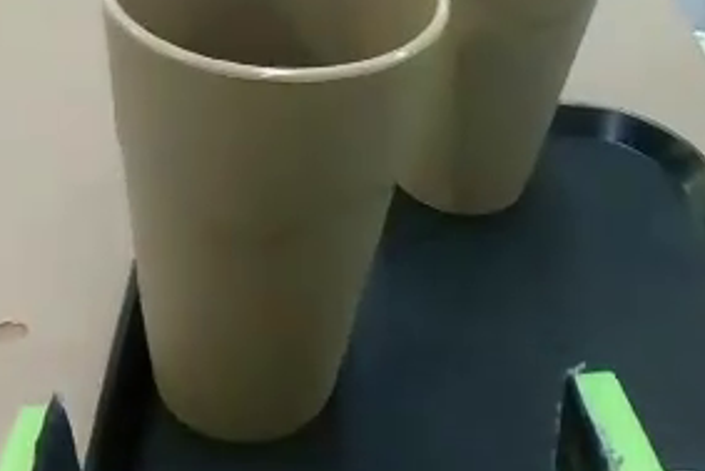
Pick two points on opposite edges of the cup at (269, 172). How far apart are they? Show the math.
True size ≈ 7.0 cm
Edge pixels: (129, 186), (401, 159)
Size in the image = √((401 − 129)² + (186 − 159)²) = 273 px
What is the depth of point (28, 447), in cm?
11.5
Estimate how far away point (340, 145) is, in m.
0.204
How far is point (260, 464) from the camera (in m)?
0.281
